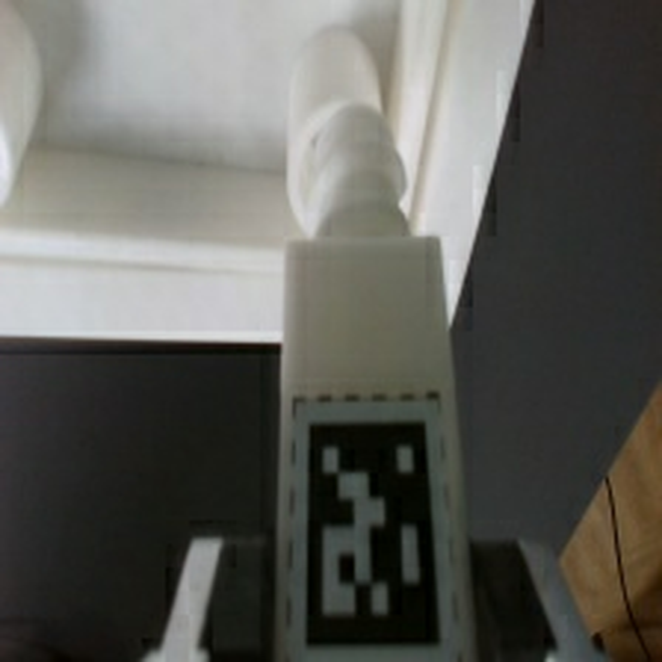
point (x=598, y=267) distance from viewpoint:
21.9 centimetres
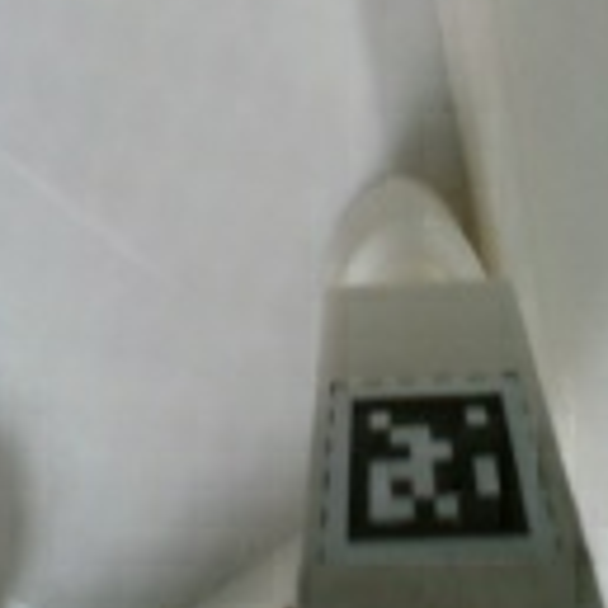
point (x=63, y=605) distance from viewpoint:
16.9 centimetres
